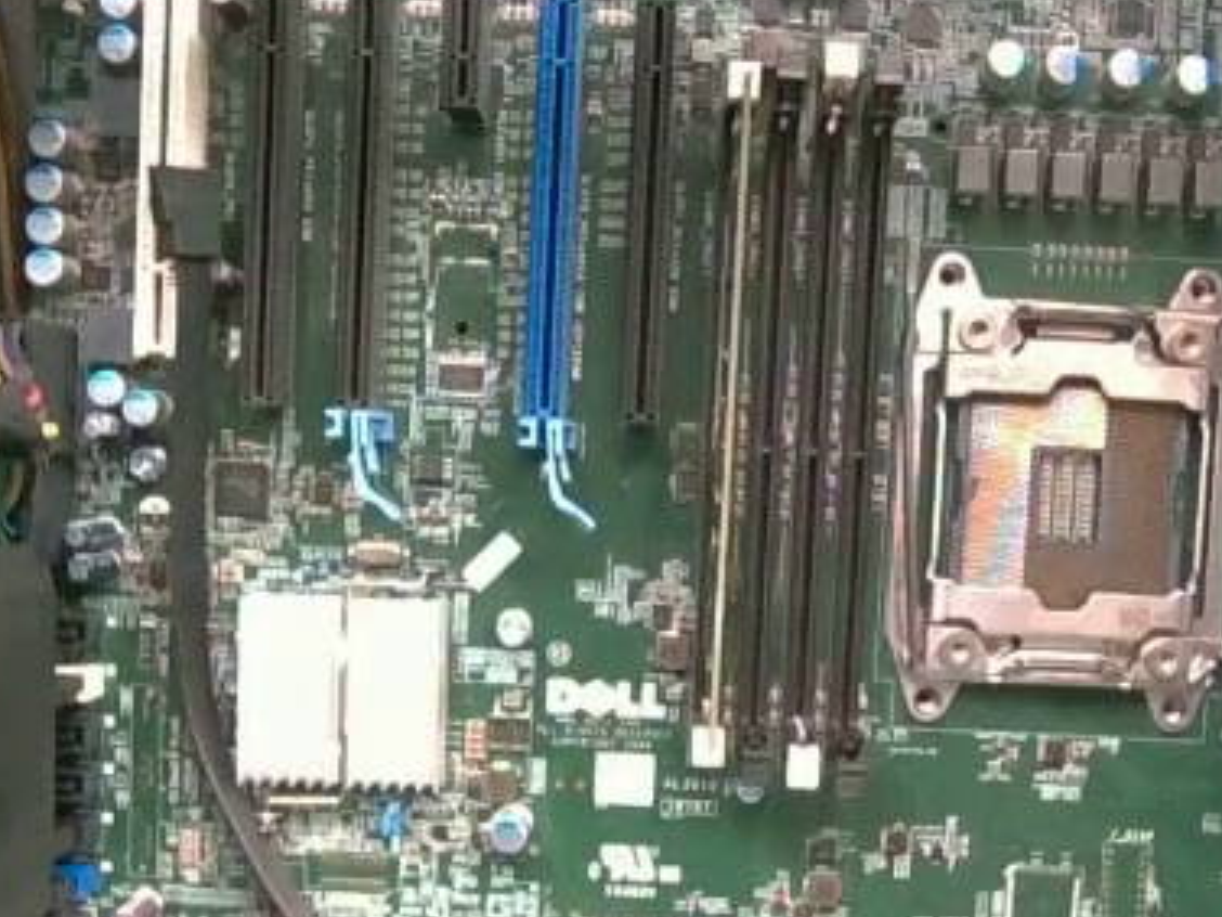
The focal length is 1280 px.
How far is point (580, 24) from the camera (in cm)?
27.3
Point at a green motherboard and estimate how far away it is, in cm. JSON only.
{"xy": [1015, 869], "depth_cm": 29.4}
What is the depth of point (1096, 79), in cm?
28.3
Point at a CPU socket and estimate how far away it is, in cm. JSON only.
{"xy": [1070, 430], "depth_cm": 28.5}
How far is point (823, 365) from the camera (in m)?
0.28
